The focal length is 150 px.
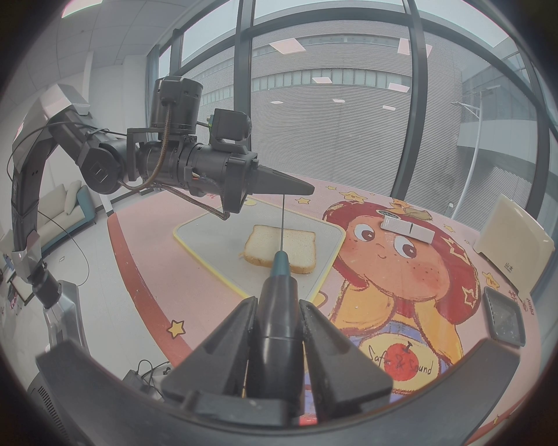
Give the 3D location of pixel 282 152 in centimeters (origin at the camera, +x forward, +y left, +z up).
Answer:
(133.7, -4.9, 66.3)

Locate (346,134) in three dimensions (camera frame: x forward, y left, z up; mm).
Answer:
(993, -526, 674)

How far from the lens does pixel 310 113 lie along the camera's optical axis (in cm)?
105.5

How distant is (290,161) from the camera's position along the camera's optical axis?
134.3cm

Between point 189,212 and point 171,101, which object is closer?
point 171,101

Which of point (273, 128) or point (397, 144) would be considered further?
point (273, 128)

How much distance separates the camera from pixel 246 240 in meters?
0.232

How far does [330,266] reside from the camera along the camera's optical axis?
0.190 m

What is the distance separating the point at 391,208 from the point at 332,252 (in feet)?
0.986

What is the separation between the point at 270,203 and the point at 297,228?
115mm

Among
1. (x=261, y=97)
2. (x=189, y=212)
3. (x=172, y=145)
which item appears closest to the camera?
(x=172, y=145)

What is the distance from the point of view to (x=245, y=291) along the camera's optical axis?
0.513ft

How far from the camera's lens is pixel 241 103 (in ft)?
3.997

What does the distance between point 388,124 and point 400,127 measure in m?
0.094

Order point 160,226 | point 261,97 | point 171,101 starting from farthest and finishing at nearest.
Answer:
point 261,97, point 160,226, point 171,101

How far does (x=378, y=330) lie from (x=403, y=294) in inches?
2.70

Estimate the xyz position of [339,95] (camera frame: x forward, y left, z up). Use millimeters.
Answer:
(880, -466, 955)

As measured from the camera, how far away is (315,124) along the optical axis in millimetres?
1079

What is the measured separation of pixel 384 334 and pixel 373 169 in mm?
1203

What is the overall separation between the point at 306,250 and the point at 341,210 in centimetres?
18.8

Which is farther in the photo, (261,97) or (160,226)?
(261,97)

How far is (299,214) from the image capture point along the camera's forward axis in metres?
0.311

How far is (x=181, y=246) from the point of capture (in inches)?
8.45
